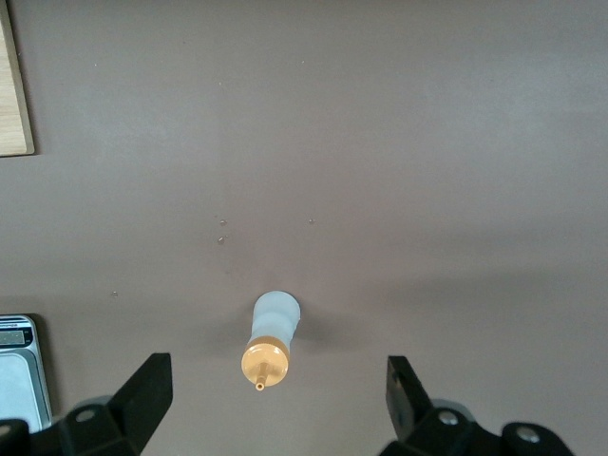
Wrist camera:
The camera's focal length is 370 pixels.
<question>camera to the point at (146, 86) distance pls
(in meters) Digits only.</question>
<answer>0.515</answer>
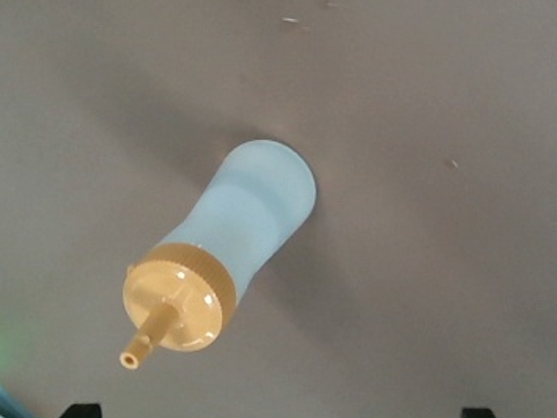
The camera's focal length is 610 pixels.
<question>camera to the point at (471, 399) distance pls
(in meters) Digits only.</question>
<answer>0.468</answer>
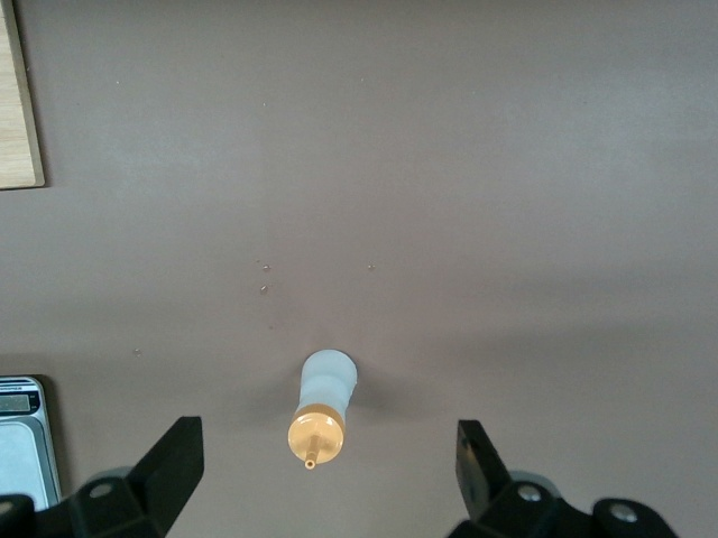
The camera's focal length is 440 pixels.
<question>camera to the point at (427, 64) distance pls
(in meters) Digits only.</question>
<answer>0.504</answer>
